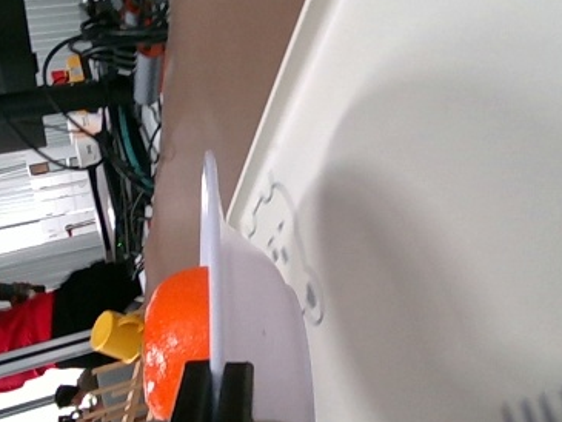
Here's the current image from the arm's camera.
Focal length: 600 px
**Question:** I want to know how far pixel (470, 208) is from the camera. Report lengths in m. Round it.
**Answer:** 0.21

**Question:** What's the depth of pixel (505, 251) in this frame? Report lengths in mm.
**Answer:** 196

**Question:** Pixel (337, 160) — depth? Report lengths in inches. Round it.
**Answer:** 12

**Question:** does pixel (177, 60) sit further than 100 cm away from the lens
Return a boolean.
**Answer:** False

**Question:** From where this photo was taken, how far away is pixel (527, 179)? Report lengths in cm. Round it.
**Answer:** 18

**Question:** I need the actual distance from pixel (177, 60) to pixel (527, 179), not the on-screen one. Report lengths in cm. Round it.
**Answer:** 45

